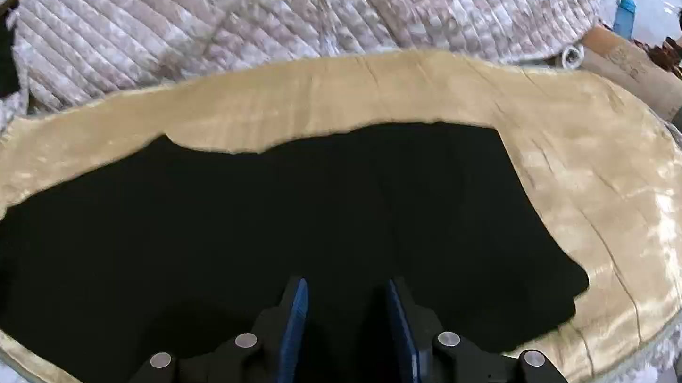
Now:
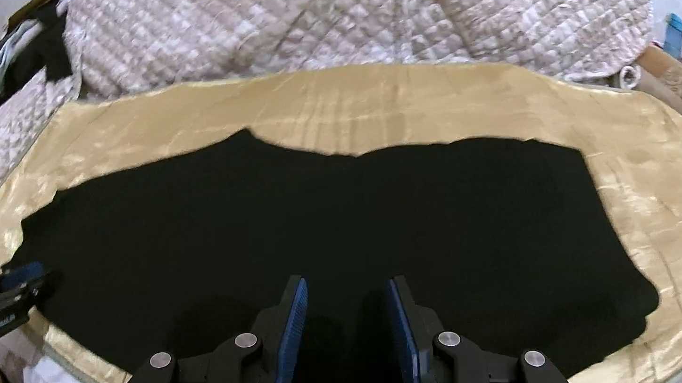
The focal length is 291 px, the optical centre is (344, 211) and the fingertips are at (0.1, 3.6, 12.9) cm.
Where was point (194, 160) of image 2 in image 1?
[119, 168]
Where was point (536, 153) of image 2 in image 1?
[443, 135]
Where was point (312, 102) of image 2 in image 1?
[230, 102]
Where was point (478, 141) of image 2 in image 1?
[380, 127]
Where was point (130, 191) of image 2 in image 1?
[66, 203]
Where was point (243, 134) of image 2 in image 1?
[161, 140]
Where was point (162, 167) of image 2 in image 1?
[94, 177]
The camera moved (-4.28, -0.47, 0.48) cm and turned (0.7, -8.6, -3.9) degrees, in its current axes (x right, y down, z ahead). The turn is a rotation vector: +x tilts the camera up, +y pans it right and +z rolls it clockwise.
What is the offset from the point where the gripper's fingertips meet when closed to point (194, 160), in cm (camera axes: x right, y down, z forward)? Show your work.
Same point in image 1: (119, 168)
Lens distortion: too large to triangulate
Depth ≈ 25.4 cm
Right of the camera ≈ -14.7 cm
Down from the camera ≈ -5.0 cm
Offset = (right, down, depth) − fingertips = (-14.7, -5.0, 25.4) − (0.1, 3.6, 12.9) = (-14.8, -8.6, 12.5) cm
Would the fingertips close on that exact spot? no
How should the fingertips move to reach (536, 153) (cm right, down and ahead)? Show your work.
Same point in image 1: (443, 135)
Lens distortion: too large to triangulate
Depth ≈ 18.5 cm
Right of the camera ≈ 14.8 cm
Down from the camera ≈ -4.5 cm
Offset = (right, down, depth) − fingertips = (14.8, -4.5, 18.5) − (0.1, 3.6, 12.9) = (14.7, -8.1, 5.6) cm
Would the fingertips close on that exact spot? no
